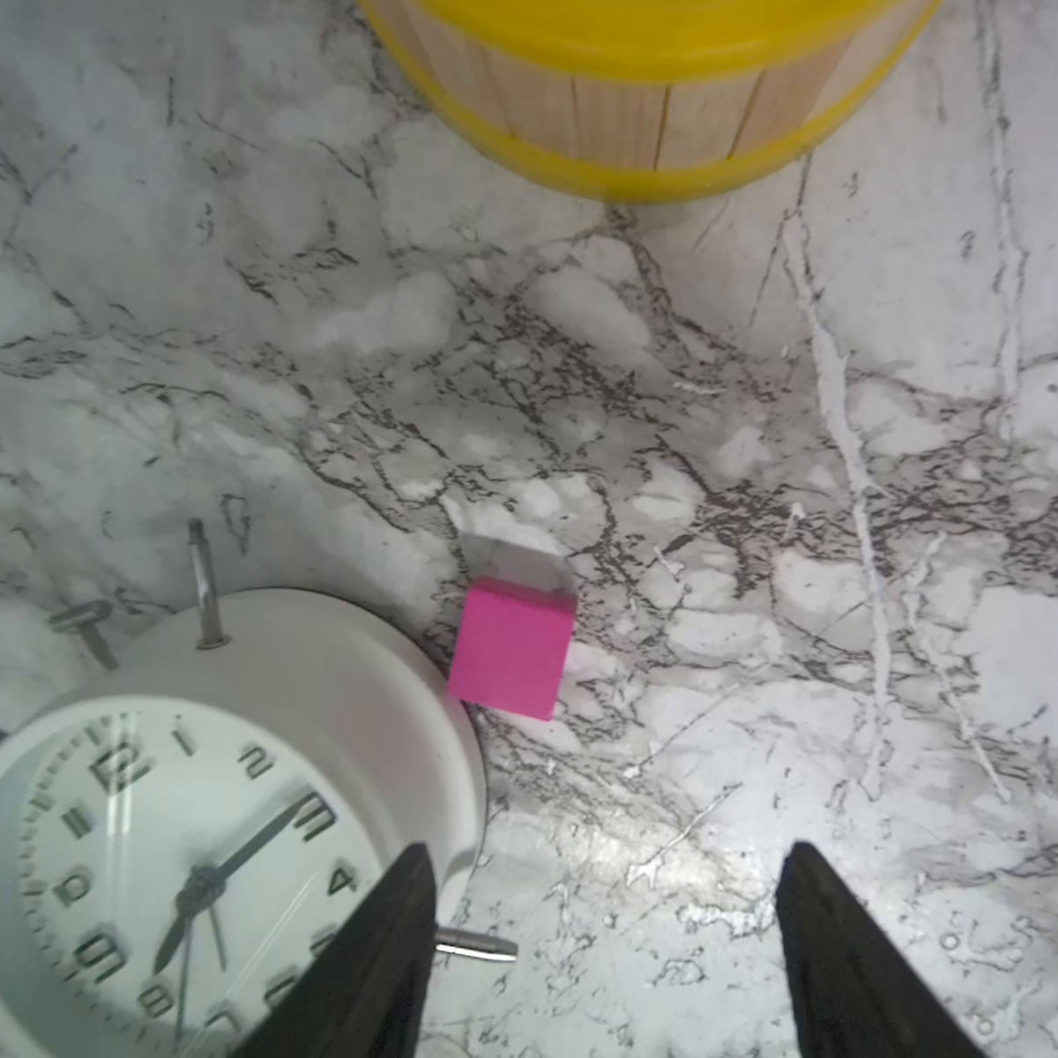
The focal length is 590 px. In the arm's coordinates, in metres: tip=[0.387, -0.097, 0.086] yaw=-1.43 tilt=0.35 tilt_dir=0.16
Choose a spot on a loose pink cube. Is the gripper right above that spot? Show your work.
Loose pink cube: at (512, 653)
Spot straight below the gripper: (598, 690)
Error right in the image: about -0.023 m
Error up in the image: about 0.015 m
Image right, in the arm's axes = (cos(yaw), sin(yaw)) = (cos(-1.43), sin(-1.43)) = (0.140, -0.990)
Image up, in the arm's axes = (-sin(yaw), cos(yaw)) = (0.990, 0.140)
Move = error right * image right + error up * image up = -0.023 * (0.140, -0.990) + 0.015 * (0.990, 0.140) = (0.012, 0.025) m
Target = tip + move = (0.387, -0.097) + (0.012, 0.025) = (0.399, -0.072) m
Distance to move = sqrt(0.012^2 + 0.025^2) = 0.028 m
Lined up (within 0.02 m)? 0.028 >= 0.02, so no
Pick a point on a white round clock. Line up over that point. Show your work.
White round clock: at (190, 825)
Spot straight below the gripper: (598, 690)
Error right in the image: about -0.094 m
Error up in the image: about -0.014 m
Image right, in the arm's axes = (cos(yaw), sin(yaw)) = (cos(-1.43), sin(-1.43)) = (0.140, -0.990)
Image up, in the arm's axes = (-sin(yaw), cos(yaw)) = (0.990, 0.140)
Move = error right * image right + error up * image up = -0.094 * (0.140, -0.990) + (-0.014) * (0.990, 0.140) = (-0.027, 0.091) m
Target = tip + move = (0.387, -0.097) + (-0.027, 0.091) = (0.360, -0.006) m
Distance to move = sqrt((-0.027)^2 + 0.091^2) = 0.095 m
Lined up already (within 0.02 m)? 0.095 >= 0.02, so no
